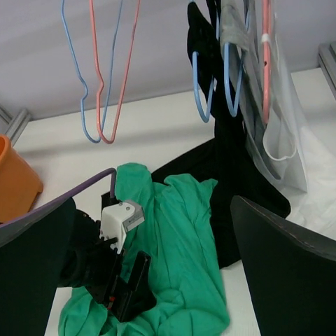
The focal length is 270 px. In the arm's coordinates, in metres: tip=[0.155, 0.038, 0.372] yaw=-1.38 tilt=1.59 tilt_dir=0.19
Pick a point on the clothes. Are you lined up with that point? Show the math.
Clothes: pixel (152, 245)
Going straight down, the gripper lands at: (233, 328)
Error right in the image ≈ -0.124 m
Error up in the image ≈ 0.144 m
Image right, in the arm's axes = (cos(yaw), sin(yaw)) = (cos(-1.38), sin(-1.38)) = (0.190, -0.982)
Image up, in the arm's axes = (-sin(yaw), cos(yaw)) = (0.982, 0.190)
Move = error right * image right + error up * image up = -0.124 * (0.190, -0.982) + 0.144 * (0.982, 0.190) = (0.118, 0.149) m
New position = tip + move = (0.155, 0.038) + (0.118, 0.149) = (0.273, 0.187) m
Length of the move = sqrt(0.118^2 + 0.149^2) = 0.190 m
Lined up (within 0.02 m)? 0.190 >= 0.02, so no
